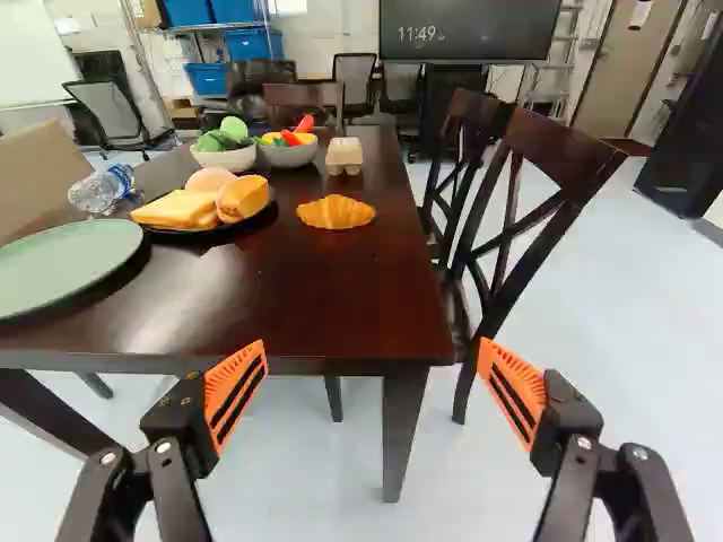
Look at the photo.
Input: Give me the range from the camera to the egg carton near [345, 155]. Tell me briefly.
Output: Estimated at 27.1 inches.
Input: Compared with the croissant near [337, 213], is the spot at pixel [290, 307] closer to the camera? Reply YES or NO.
Output: YES
Input: Looking at this photo, what's the depth of the spot at pixel [129, 410]? Tell me briefly.
Output: Roughly 36.0 inches from the viewpoint.
Input: Work out how far the dark plate near [244, 221] is from the camera's viewpoint. Tell me briefly.
Output: It's about 20.0 inches away.
Input: Quick one: the spot at pixel [653, 343] or the spot at pixel [308, 439], which is farther out from the camera? Tell me briefly.
Output: The spot at pixel [653, 343] lies farther out.
